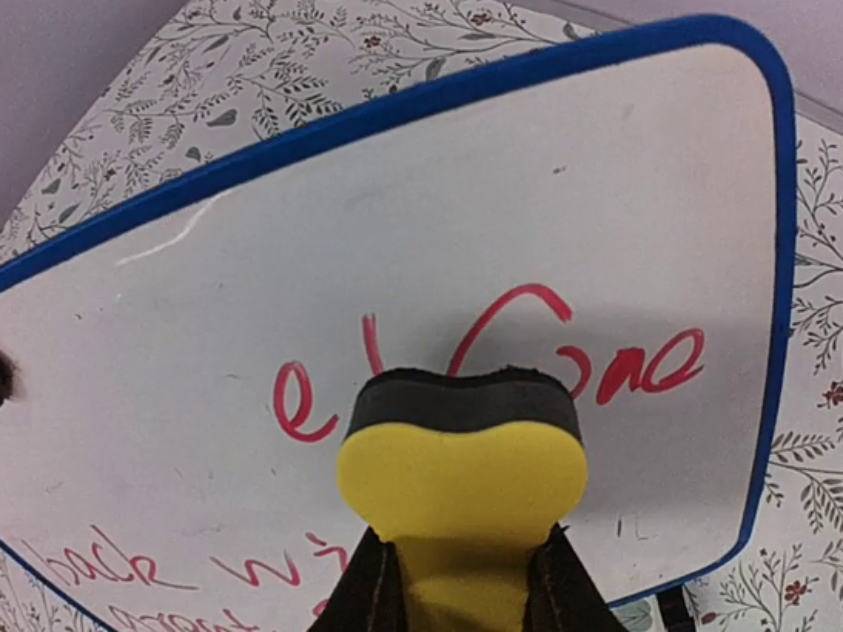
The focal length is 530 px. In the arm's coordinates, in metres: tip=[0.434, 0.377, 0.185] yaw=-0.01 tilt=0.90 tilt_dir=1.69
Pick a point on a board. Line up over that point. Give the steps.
Board: at (609, 202)
Going straight down, the gripper lands at: (464, 530)
Gap right in the picture ≈ 0.032 m
Gap up in the picture ≈ 0.056 m
Picture right, in the arm's axes = (cos(yaw), sin(yaw)) = (cos(-0.01), sin(-0.01)) = (1.000, -0.010)
Picture up, in the arm's axes = (-sin(yaw), cos(yaw)) = (0.010, 1.000)
Move = gap right × picture right + gap up × picture up = 0.032 × (1.000, -0.010) + 0.056 × (0.010, 1.000) = (0.033, 0.056) m
New position = tip + move = (0.434, 0.377) + (0.033, 0.056) = (0.467, 0.433) m
Distance to move = √(0.033² + 0.056²) = 0.065 m
Lined up already (within 0.02 m)? 0.065 ≥ 0.02, so no
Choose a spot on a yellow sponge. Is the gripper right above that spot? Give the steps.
Yellow sponge: at (463, 464)
Going straight down, the gripper lands at: (464, 530)
Gap right in the picture ≈ 0.005 m
Gap up in the picture ≈ 0.012 m
Picture right, in the arm's axes = (cos(yaw), sin(yaw)) = (cos(-0.01), sin(-0.01)) = (1.000, -0.010)
Picture up, in the arm's axes = (-sin(yaw), cos(yaw)) = (0.010, 1.000)
Move = gap right × picture right + gap up × picture up = 0.005 × (1.000, -0.010) + 0.012 × (0.010, 1.000) = (0.005, 0.012) m
New position = tip + move = (0.434, 0.377) + (0.005, 0.012) = (0.439, 0.389) m
Distance to move = √(0.005² + 0.012²) = 0.013 m
Lined up (within 0.02 m)? 0.013 < 0.02, so yes
